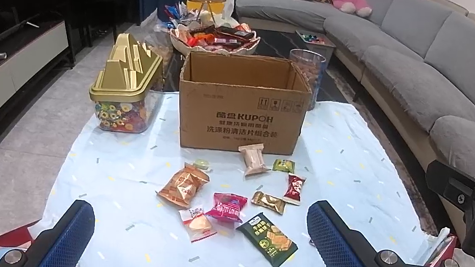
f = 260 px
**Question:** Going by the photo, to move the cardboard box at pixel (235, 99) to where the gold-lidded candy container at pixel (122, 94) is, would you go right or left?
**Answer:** left

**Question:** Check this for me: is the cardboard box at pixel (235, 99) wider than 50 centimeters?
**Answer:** no

